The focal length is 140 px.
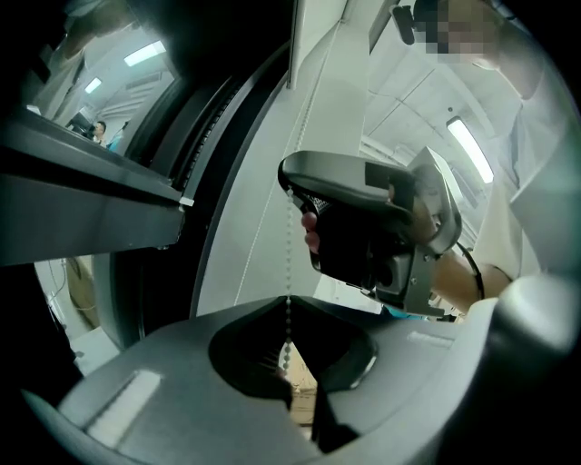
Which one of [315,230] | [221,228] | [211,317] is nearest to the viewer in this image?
[211,317]

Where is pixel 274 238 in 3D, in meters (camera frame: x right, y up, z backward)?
(-0.026, -0.014, -0.265)

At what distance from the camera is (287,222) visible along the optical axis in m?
0.264

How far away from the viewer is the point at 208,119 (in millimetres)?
174

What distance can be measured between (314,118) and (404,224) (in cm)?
31.0

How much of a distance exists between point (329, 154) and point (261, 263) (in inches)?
9.13

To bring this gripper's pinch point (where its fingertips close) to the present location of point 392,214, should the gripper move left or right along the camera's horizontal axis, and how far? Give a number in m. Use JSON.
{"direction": "right", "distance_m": 0.068}

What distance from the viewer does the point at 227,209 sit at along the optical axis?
0.254m

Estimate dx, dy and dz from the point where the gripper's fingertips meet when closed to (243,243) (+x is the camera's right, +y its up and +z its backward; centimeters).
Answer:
(-9.4, 2.9, -15.0)

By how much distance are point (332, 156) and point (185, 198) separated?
0.214m

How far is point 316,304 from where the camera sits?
3.35 inches

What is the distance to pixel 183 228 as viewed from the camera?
0.215m

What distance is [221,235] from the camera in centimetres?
25.4

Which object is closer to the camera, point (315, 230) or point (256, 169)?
point (315, 230)

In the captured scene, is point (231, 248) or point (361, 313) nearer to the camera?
point (361, 313)

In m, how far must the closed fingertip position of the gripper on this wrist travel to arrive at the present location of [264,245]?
0.166

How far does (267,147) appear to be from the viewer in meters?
0.257

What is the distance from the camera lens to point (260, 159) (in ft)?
0.841

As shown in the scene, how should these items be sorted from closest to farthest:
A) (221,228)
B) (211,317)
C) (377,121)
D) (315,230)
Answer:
(211,317) < (315,230) < (221,228) < (377,121)

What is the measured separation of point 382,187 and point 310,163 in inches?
2.04

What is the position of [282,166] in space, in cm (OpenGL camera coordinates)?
(-0.4, 4.7, -9.5)

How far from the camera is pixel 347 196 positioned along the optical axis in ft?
0.282

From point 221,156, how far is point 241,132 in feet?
0.198

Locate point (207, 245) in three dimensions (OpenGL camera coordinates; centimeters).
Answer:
(-15.1, -2.7, -23.6)

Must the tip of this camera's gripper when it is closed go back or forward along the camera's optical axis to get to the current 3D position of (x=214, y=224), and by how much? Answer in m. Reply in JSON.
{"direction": "forward", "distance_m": 0.129}

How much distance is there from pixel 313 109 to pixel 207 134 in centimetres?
24.9
